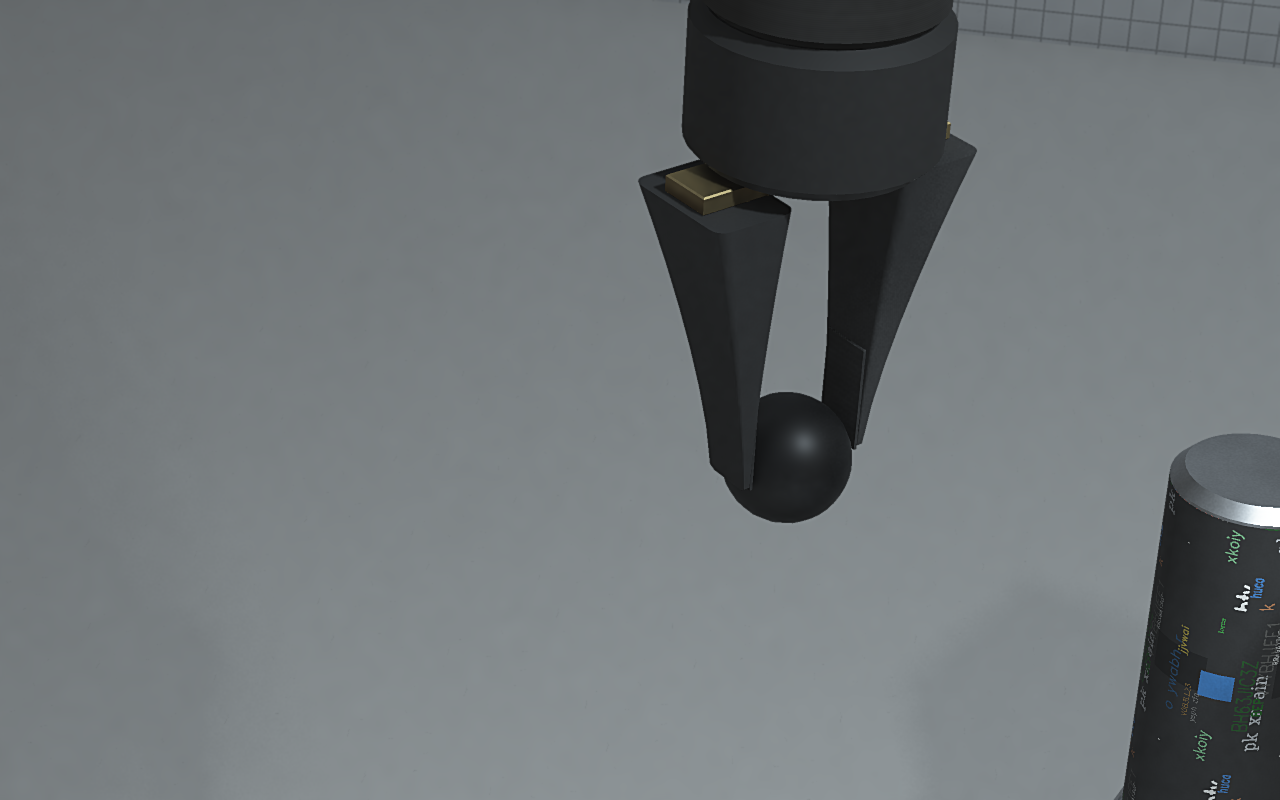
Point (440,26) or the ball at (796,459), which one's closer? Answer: The ball at (796,459), by the look of it.
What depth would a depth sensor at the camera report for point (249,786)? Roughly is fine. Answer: The camera is 228 centimeters from point (249,786).
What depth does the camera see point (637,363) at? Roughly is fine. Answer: Estimated at 302 centimeters.
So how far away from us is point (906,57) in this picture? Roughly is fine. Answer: It's about 70 centimeters away.
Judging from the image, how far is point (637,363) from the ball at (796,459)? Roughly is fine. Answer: Just about 223 centimeters.
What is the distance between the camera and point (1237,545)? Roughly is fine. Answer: Roughly 74 centimeters from the viewpoint.
